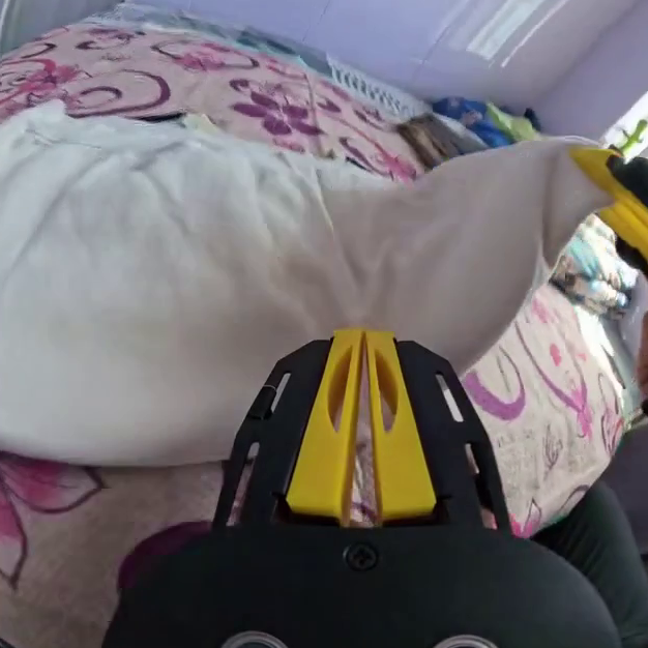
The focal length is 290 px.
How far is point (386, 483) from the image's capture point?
0.207ft

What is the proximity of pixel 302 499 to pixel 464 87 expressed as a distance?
5.870ft

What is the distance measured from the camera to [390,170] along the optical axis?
0.472 m

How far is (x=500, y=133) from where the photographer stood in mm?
861

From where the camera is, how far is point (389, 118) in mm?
703

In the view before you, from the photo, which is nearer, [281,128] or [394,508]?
[394,508]

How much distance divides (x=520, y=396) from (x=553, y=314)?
370 millimetres

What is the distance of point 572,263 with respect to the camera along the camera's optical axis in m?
0.576

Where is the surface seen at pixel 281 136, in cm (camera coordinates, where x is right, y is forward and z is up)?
(-7.0, 36.9, 26.8)

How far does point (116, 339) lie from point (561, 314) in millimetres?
784

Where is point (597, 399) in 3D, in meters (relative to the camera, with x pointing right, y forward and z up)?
(0.558, 0.411, -0.156)

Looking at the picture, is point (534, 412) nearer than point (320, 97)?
Yes

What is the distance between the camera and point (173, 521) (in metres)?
0.112

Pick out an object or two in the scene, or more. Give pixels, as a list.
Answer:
- white shirt [128, 281]
- bedspread [25, 541]

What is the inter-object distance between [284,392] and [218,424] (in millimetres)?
74

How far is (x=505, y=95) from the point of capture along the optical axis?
43.05 inches

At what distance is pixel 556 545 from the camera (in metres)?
0.237

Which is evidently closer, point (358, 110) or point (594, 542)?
point (594, 542)
